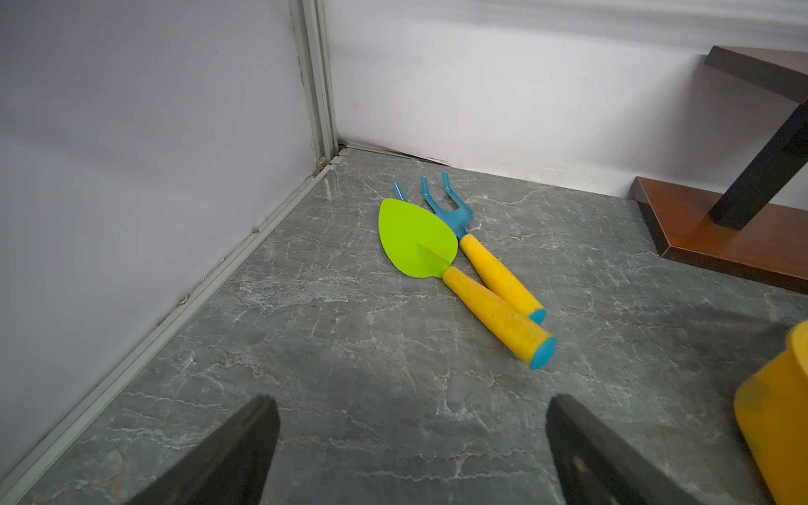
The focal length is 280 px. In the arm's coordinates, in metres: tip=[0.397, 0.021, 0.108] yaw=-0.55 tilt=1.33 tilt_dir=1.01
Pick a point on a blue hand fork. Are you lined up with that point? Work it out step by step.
Blue hand fork: pixel (455, 221)
Spot straight below the gripper: (398, 486)
Error right in the image ≈ 0.059 m
Error up in the image ≈ 0.219 m
Image right, in the arm's axes = (cos(yaw), sin(yaw)) = (cos(-0.55), sin(-0.55)) = (0.853, -0.523)
Image up, in the arm's axes = (-sin(yaw), cos(yaw)) = (0.523, 0.853)
Move = error right × image right + error up × image up = 0.059 × (0.853, -0.523) + 0.219 × (0.523, 0.853) = (0.165, 0.156) m
Goal = tip + move = (0.397, 0.021) + (0.165, 0.156) = (0.562, 0.177) m
Length of the move = √(0.165² + 0.156²) = 0.227 m
Lined up (within 0.02 m)? 0.227 ≥ 0.02, so no
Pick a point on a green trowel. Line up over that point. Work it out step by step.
Green trowel: pixel (415, 240)
Spot straight below the gripper: (398, 486)
Error right in the image ≈ 0.015 m
Error up in the image ≈ 0.188 m
Image right, in the arm's axes = (cos(yaw), sin(yaw)) = (cos(-0.55), sin(-0.55)) = (0.853, -0.523)
Image up, in the arm's axes = (-sin(yaw), cos(yaw)) = (0.523, 0.853)
Move = error right × image right + error up × image up = 0.015 × (0.853, -0.523) + 0.188 × (0.523, 0.853) = (0.111, 0.153) m
Goal = tip + move = (0.397, 0.021) + (0.111, 0.153) = (0.508, 0.174) m
Length of the move = √(0.111² + 0.153²) = 0.189 m
Lined up already (within 0.02 m)? 0.189 ≥ 0.02, so no
